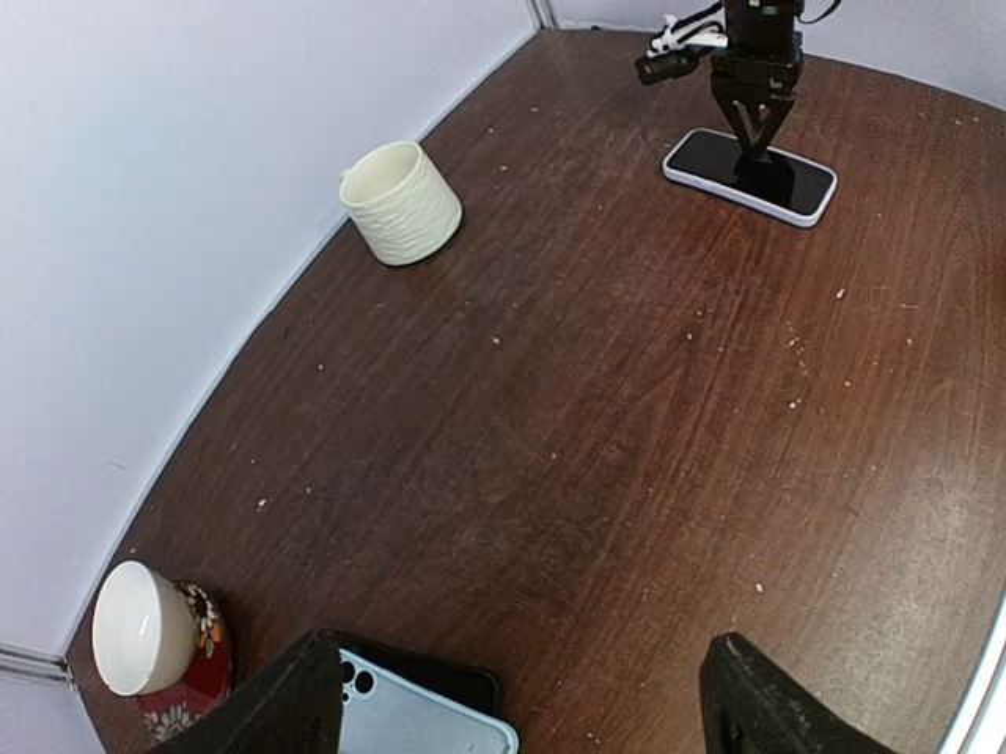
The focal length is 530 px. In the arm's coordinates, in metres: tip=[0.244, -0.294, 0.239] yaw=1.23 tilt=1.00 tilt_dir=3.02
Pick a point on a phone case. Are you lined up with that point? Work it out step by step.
Phone case: at (389, 713)
Where the gripper would land if lowered straight down: (644, 672)
Error right in the picture: about -0.161 m
Error up in the picture: about -0.030 m
Picture right, in the arm's axes = (cos(yaw), sin(yaw)) = (cos(1.23), sin(1.23)) = (0.334, 0.942)
Picture up, in the arm's axes = (-sin(yaw), cos(yaw)) = (-0.942, 0.334)
Move = error right * picture right + error up * picture up = -0.161 * (0.334, 0.942) + (-0.030) * (-0.942, 0.334) = (-0.026, -0.162) m
Goal = tip + move = (0.244, -0.294) + (-0.026, -0.162) = (0.218, -0.456) m
Distance to move = sqrt((-0.026)^2 + (-0.162)^2) = 0.164 m
Lined up (within 0.02 m)? 0.164 >= 0.02, so no
